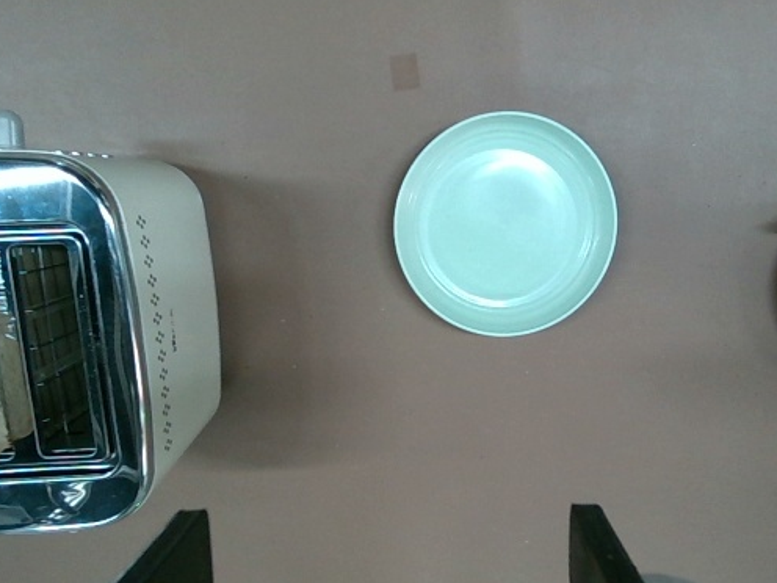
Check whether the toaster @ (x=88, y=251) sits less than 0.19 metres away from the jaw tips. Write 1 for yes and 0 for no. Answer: 0
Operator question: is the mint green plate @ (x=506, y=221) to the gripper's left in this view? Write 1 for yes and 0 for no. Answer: 0
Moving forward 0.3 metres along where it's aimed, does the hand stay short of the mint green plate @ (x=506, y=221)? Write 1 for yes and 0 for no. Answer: 1
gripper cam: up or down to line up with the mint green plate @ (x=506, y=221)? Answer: up
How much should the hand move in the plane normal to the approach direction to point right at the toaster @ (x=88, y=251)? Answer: 0.200 metres to the left / 0.068 metres up
